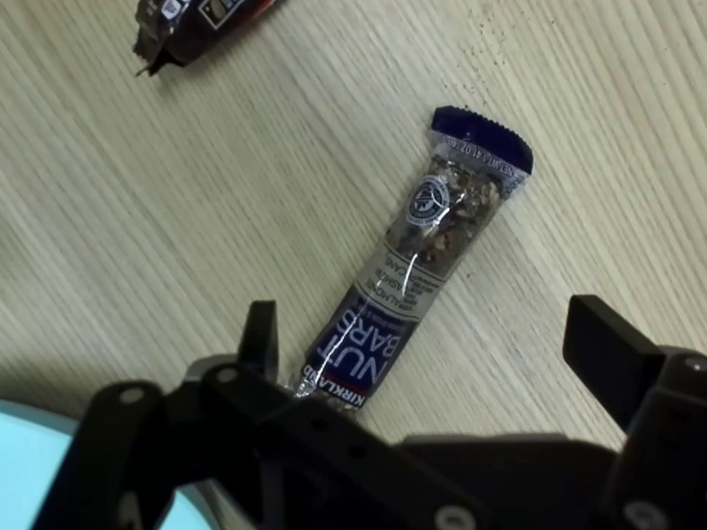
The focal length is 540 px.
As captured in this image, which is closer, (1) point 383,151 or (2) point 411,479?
(2) point 411,479

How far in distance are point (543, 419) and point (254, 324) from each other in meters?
0.174

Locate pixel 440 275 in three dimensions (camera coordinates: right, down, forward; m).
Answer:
(0.036, 0.004, 0.226)

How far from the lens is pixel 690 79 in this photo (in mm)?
229

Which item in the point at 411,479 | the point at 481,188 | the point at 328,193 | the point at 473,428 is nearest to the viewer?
the point at 411,479

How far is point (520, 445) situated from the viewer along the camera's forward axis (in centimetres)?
9.5

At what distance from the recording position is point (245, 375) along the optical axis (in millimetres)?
110

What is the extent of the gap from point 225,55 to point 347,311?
12.1 cm

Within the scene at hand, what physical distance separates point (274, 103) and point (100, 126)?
0.255ft

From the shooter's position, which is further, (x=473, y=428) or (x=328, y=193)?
(x=473, y=428)

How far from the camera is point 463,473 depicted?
8.8cm

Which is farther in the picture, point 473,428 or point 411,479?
point 473,428

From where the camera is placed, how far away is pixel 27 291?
0.244 metres

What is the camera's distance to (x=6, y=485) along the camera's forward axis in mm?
261

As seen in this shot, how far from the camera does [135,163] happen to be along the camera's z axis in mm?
233

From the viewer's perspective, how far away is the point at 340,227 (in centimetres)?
24.0

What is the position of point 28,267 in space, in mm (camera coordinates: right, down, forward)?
(-152, 1, 242)

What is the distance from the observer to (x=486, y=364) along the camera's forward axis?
0.252 metres

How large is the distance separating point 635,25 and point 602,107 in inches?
1.32

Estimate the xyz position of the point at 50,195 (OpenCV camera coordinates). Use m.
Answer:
(-0.138, -0.032, 0.236)

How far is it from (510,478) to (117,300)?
0.209 meters

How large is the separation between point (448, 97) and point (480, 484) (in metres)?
0.179

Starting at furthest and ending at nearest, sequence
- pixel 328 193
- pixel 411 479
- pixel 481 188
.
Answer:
pixel 328 193, pixel 481 188, pixel 411 479
